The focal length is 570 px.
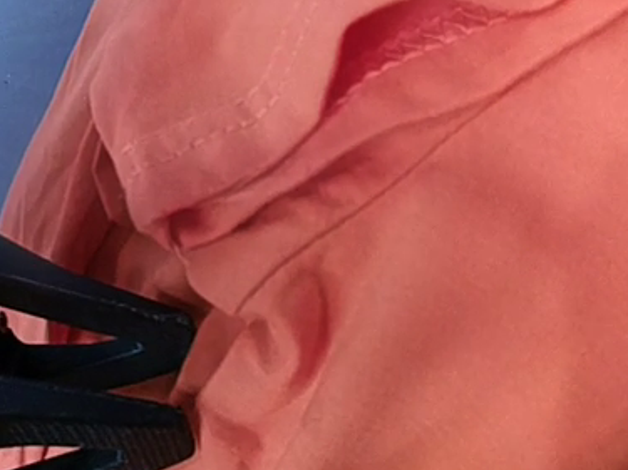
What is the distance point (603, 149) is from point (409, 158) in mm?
31

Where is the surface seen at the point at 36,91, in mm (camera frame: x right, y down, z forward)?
(-144, -75, 264)

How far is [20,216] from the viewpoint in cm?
20.1

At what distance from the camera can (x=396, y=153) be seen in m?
0.090

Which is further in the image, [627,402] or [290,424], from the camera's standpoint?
[290,424]

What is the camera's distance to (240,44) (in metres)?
0.111

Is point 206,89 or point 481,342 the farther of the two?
point 206,89

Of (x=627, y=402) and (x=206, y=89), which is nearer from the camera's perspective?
(x=627, y=402)

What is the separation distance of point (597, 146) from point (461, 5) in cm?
3.0

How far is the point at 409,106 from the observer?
0.086 metres

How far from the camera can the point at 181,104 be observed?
112 mm

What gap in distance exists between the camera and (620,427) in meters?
0.065

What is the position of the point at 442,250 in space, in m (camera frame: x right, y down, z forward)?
(0.019, 0.002, 0.084)

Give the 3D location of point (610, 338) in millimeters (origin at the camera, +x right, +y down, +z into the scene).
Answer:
(39, 14, 68)

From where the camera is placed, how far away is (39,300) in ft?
0.387

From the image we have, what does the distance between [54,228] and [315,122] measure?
11.9cm

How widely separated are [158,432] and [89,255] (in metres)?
0.082

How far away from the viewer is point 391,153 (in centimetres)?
9.1

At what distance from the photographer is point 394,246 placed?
8.9 centimetres

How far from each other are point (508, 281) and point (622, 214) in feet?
0.062
